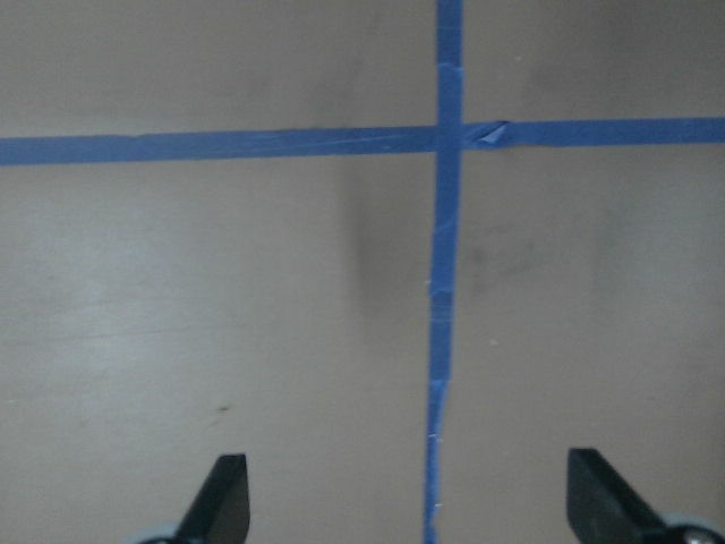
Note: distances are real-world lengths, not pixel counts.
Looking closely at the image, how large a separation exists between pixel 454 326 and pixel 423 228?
0.045 metres

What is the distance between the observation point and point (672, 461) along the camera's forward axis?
0.244 m

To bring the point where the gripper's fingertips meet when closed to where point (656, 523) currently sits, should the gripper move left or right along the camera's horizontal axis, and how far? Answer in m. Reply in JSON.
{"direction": "right", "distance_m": 0.049}

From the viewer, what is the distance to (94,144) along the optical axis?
0.651 ft

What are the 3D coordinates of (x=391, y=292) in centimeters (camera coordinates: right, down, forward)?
(1.1, 0.8, 21.8)

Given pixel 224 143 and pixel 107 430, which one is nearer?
pixel 224 143

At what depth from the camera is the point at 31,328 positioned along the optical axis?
0.212m

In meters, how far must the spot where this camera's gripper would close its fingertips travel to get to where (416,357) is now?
0.069

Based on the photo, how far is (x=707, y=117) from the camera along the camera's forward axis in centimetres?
21.1

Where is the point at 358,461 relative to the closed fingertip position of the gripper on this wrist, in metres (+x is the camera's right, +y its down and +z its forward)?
(-0.015, 0.026, 0.073)

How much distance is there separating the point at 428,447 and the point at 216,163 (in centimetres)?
15.0

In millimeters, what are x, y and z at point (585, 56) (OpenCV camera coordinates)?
(86, -85, 203)

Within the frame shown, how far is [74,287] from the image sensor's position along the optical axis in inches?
8.25

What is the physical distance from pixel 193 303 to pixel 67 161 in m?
0.071

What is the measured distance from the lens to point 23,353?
0.213 metres

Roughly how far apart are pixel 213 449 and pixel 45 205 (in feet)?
0.394

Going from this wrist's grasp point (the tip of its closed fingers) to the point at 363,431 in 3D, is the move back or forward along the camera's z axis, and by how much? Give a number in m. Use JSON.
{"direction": "forward", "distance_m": 0.070}

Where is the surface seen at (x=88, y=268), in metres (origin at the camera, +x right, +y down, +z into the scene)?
(-0.109, -0.002, 0.208)

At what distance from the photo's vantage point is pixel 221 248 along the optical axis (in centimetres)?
21.0

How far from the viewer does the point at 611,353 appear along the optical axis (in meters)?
0.231

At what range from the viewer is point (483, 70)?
7.95 inches

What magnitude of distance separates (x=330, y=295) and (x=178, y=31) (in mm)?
114

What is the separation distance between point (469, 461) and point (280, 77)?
7.15 inches

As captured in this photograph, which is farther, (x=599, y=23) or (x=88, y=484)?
(x=88, y=484)

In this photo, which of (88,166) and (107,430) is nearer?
(88,166)
